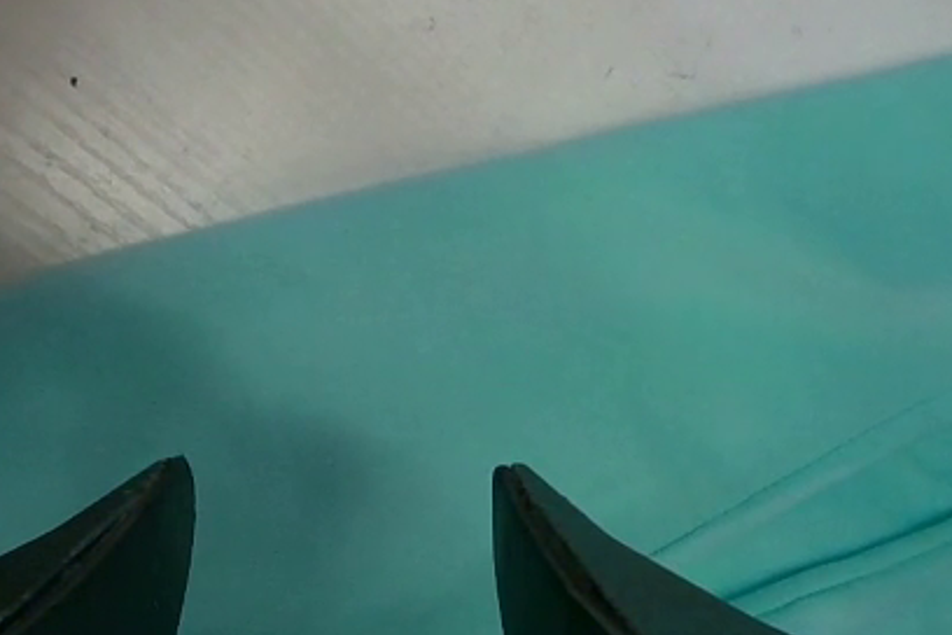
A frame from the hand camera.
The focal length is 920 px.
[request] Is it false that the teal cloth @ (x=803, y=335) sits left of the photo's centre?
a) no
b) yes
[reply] b)
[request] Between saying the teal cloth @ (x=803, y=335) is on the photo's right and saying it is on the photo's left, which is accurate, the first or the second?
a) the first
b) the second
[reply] a)
